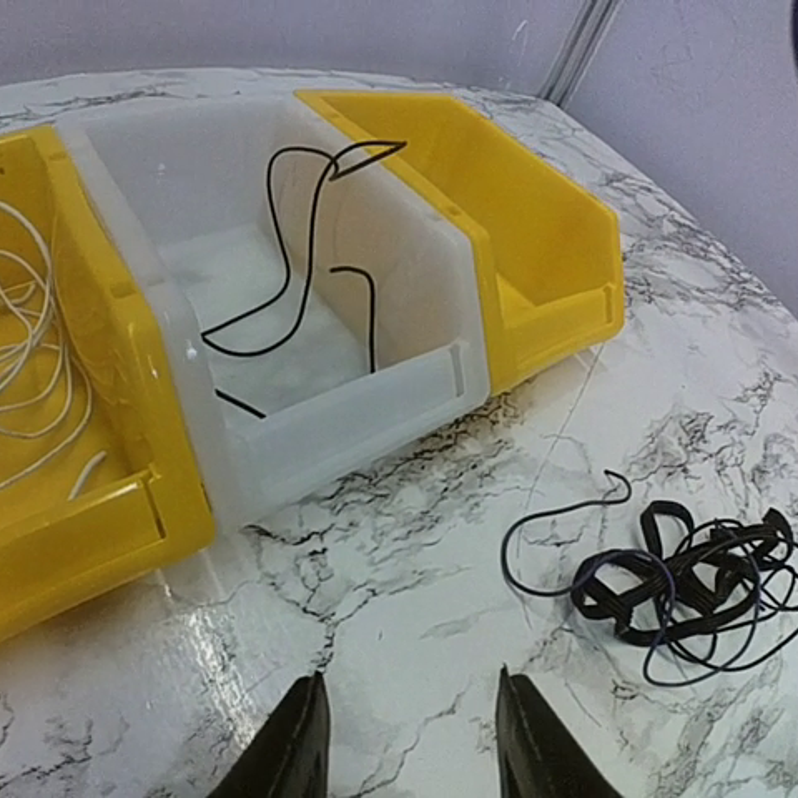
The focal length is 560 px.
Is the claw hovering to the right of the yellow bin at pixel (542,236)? no
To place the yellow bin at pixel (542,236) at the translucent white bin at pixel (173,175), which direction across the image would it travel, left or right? left
